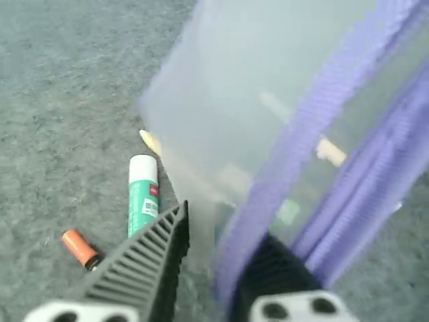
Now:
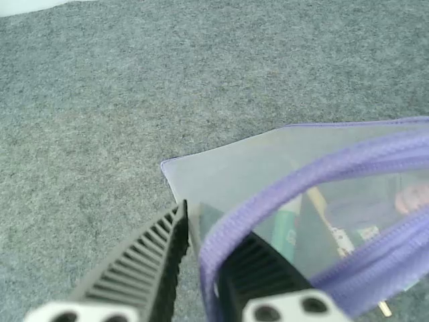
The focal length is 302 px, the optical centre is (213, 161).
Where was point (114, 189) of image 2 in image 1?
out of view
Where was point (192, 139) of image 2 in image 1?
[13, 143]
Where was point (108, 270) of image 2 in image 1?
on the gripper
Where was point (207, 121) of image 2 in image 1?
[31, 119]
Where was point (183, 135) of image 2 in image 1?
[0, 141]
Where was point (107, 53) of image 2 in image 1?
out of view
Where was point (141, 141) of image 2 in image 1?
out of view
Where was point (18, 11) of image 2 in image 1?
out of view
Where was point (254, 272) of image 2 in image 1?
on the gripper
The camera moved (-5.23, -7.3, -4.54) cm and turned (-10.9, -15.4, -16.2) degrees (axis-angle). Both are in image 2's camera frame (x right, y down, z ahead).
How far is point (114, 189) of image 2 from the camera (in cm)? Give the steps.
Match in image 1: out of view, so can't triangulate
Depth ≈ 28.5 cm
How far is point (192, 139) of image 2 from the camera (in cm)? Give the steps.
Match in image 1: (13, 143)
Lens distortion: small
Corrected for the turn = (13, 143) rotated by (10.9, 15.4, 16.2) degrees = (127, 50)
Parallax in y = 50 − 139 = -89 px
Pixels from centre = 50 − 161 = -111 px
Depth = (focal length × move down − pixels from centre × move ahead) / parallax = (302 × (-7.3) − (-111) × (-4.54)) / (-89) = (-2204.6 − 503.94) / (-89) = -2708.54 / (-89) = 30.4 cm
